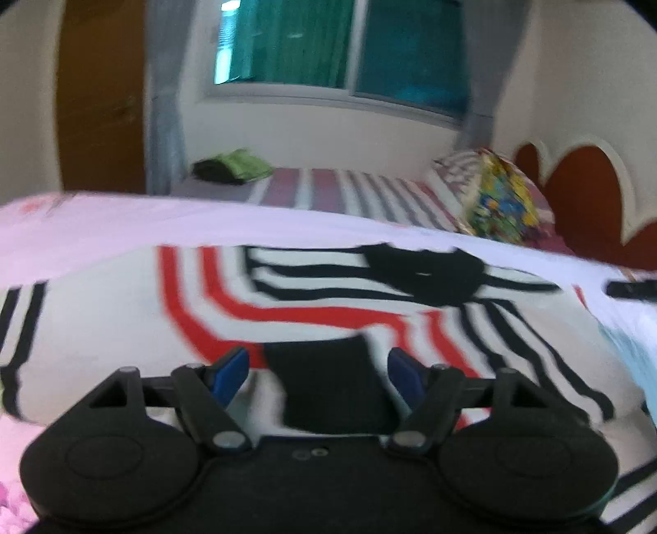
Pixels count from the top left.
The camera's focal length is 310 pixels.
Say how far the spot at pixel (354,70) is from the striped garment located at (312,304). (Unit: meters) 1.71 m
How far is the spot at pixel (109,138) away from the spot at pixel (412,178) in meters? 1.94 m
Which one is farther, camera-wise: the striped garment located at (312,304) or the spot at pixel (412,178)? the spot at pixel (412,178)
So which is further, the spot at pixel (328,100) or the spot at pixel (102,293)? the spot at pixel (328,100)
